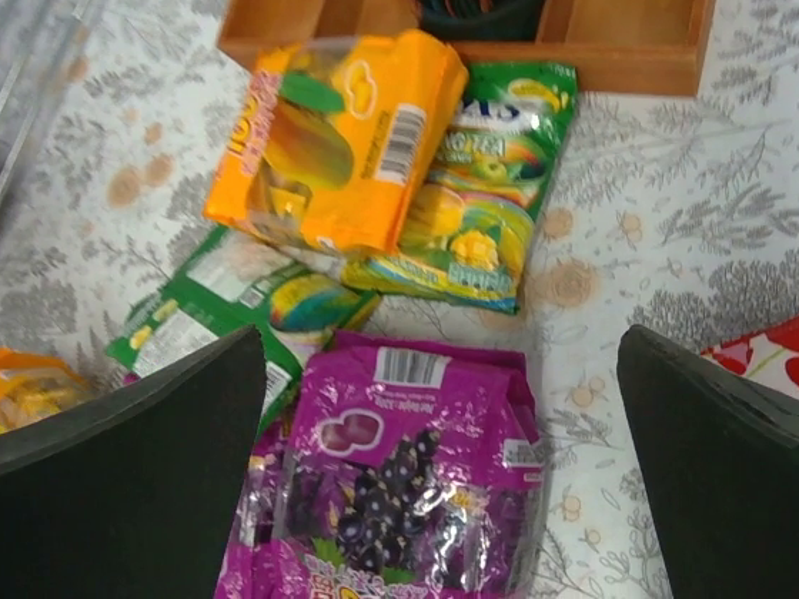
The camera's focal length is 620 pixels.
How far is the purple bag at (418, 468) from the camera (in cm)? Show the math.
Physical span ≈ 14.4 cm
Edge pixels: (286, 464), (542, 473)
Span in pixels = √((542 - 286)² + (473 - 464)²) = 256 px
Depth = focal length × physical span / span in pixels = 620 × 14.4 / 256 = 34.9 cm
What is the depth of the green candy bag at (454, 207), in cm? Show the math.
Physical span ≈ 15.2 cm
Edge pixels: (428, 297), (497, 63)
Span in pixels = √((497 - 428)² + (297 - 63)²) = 244 px
Depth = focal length × physical span / span in pixels = 620 × 15.2 / 244 = 38.6 cm
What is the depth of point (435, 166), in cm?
39.1
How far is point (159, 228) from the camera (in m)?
0.514
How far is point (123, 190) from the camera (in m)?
0.541
